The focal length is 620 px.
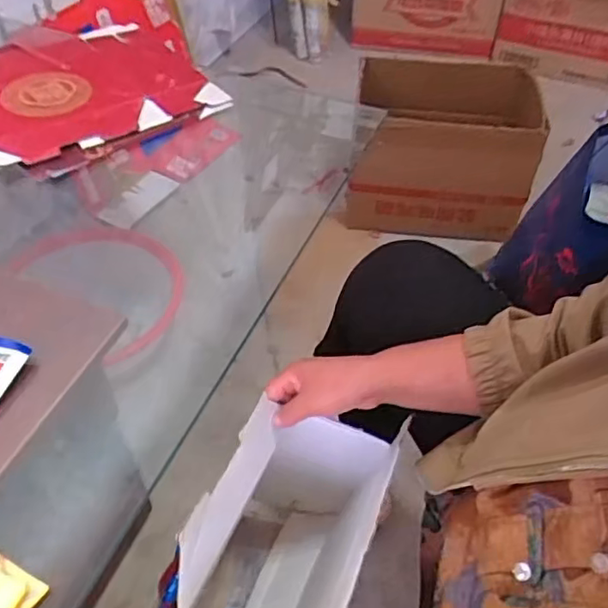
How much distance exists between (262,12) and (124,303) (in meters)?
1.166

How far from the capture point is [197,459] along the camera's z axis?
1032 millimetres

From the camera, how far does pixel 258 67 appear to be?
1912 millimetres

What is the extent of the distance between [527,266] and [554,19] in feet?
4.360

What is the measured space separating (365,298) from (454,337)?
0.163 m

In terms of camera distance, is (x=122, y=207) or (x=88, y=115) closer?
(x=88, y=115)

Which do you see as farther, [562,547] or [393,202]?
[393,202]

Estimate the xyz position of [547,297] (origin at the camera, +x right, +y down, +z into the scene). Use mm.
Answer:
(318, -8, 809)

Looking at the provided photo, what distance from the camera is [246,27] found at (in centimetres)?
194.7

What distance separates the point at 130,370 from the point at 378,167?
25.52 inches

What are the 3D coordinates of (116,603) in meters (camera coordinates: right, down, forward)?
(-0.280, 0.447, 0.926)

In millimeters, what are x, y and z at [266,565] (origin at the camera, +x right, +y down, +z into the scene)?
(-50, 350, 830)

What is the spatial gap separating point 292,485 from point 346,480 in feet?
0.338

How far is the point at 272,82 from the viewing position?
1.787 metres

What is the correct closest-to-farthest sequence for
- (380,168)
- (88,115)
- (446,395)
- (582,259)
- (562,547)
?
(562,547) < (446,395) < (582,259) < (88,115) < (380,168)

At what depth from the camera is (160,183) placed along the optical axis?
61.39 inches

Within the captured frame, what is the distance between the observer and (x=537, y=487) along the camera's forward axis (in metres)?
0.363

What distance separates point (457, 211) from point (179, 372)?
71.1 cm

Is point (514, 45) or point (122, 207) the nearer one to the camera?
point (122, 207)

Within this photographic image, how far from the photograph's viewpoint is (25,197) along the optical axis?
1338 mm

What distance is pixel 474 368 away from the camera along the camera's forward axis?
1.867 ft

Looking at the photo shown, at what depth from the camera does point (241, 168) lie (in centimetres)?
171.0

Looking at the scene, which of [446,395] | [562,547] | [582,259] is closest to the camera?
[562,547]
